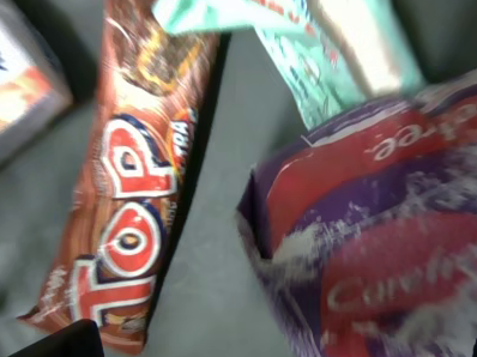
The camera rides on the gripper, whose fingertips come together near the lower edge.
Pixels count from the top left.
fingertip move to the green packet (cm; count right and down and forward as positive) = (+2, -7, +8)
